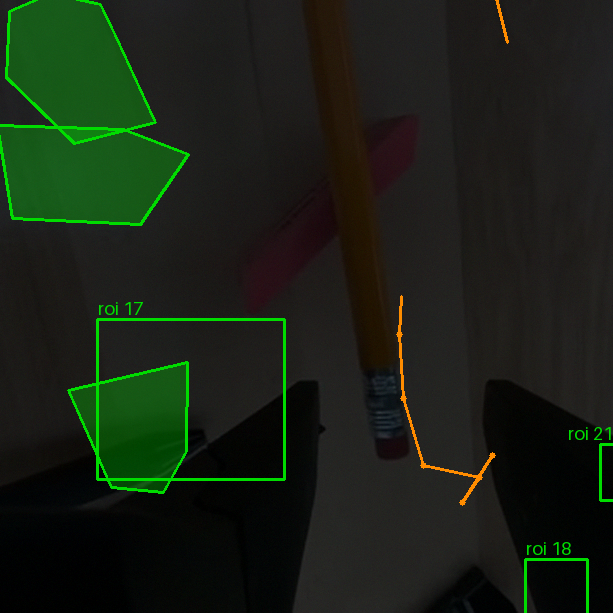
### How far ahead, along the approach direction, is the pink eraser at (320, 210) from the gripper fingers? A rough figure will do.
About 1 centimeter, forward only.

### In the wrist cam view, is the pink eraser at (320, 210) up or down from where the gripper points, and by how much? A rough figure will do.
Approximately 4 centimeters up.

